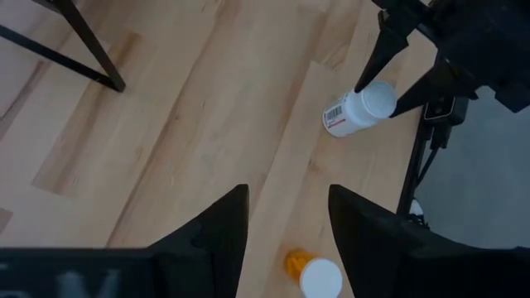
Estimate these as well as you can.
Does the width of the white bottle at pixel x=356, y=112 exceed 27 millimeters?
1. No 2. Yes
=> 2. Yes
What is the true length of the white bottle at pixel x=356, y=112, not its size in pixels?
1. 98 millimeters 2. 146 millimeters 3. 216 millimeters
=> 1. 98 millimeters
